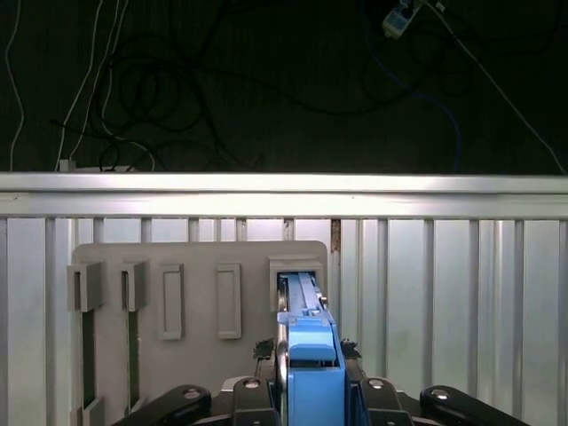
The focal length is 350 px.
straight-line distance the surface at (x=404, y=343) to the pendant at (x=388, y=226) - Pendant not found
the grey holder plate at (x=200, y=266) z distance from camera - 28 cm
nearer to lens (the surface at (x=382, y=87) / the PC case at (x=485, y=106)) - PC case not visible
